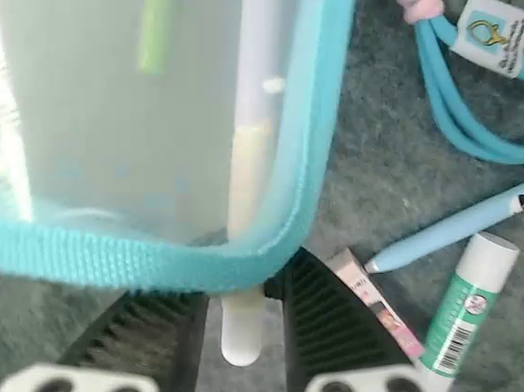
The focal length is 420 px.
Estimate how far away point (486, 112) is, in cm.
20.3
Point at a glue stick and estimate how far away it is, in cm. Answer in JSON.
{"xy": [470, 304], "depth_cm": 19.9}
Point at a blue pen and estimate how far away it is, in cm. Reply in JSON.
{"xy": [470, 223], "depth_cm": 19.9}
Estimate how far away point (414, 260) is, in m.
0.208
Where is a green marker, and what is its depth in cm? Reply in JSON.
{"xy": [156, 29], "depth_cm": 18.1}
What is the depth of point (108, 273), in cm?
9.5
